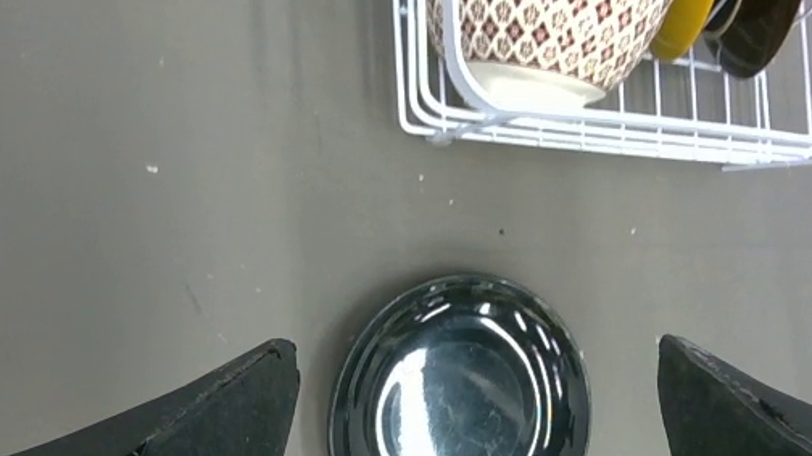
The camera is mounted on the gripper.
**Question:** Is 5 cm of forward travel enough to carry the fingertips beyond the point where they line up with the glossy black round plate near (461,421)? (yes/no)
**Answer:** No.

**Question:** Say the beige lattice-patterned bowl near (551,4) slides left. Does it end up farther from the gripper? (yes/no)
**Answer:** No.

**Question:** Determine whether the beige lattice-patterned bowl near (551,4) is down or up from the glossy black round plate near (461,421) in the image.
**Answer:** up

